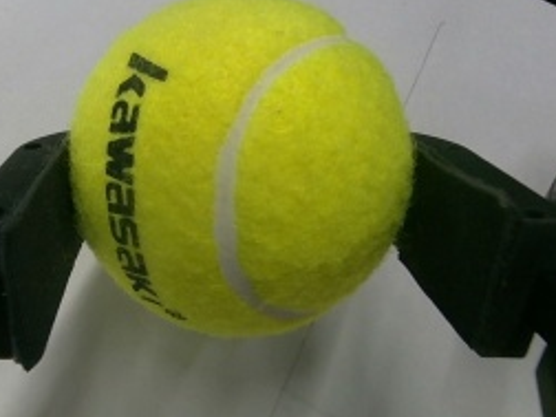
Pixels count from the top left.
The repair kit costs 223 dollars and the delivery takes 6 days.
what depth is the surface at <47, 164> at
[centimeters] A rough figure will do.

That's 8 cm.

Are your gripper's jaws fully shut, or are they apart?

Apart, with a ball between them.

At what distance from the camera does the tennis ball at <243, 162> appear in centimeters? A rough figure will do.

It's 6 cm away.

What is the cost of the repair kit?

223 dollars

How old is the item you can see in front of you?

I can't tell its age.

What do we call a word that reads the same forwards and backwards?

A word that reads the same both ways is called a palindrome.

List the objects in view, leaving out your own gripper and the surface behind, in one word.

Ball

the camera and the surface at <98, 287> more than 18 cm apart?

no

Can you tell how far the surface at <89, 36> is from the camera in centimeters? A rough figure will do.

Estimated at 16 cm.

